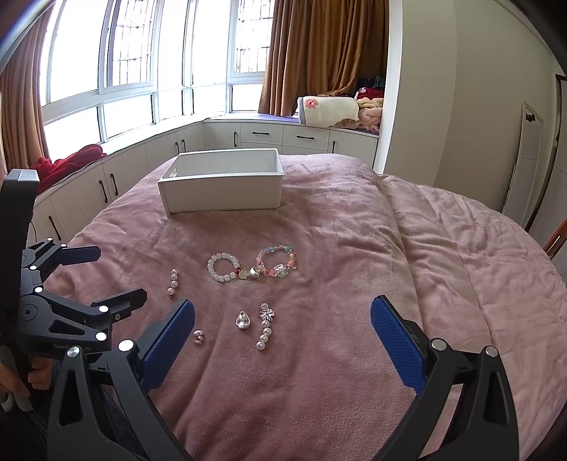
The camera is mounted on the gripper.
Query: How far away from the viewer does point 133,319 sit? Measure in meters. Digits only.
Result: 0.267
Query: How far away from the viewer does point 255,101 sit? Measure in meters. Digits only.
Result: 1.988
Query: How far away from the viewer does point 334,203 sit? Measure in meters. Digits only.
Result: 0.468
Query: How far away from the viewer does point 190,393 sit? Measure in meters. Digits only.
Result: 0.200
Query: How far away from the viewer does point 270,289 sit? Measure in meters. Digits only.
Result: 0.334
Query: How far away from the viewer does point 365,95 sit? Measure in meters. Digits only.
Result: 1.366
